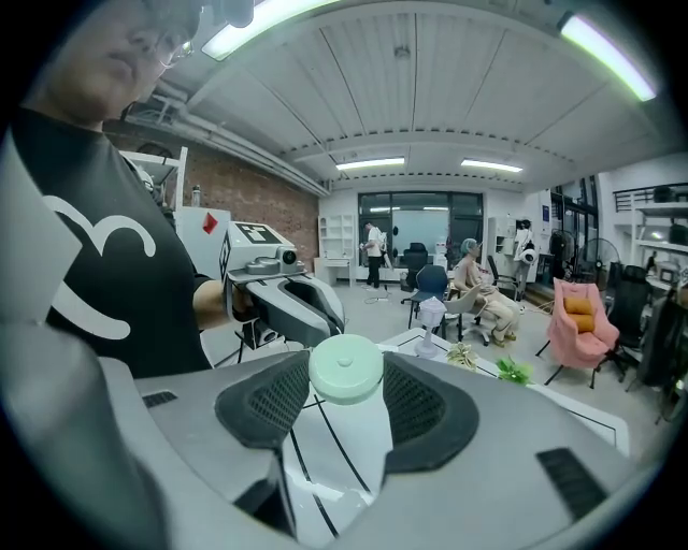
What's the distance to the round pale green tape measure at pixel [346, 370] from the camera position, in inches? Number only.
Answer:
3.5
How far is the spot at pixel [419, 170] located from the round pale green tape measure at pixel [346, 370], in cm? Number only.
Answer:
465.8
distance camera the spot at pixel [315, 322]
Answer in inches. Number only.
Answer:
4.9
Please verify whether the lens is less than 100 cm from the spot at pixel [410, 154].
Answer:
no
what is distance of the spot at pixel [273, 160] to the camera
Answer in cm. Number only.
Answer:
218.7
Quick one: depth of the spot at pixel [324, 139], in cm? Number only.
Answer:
231.1
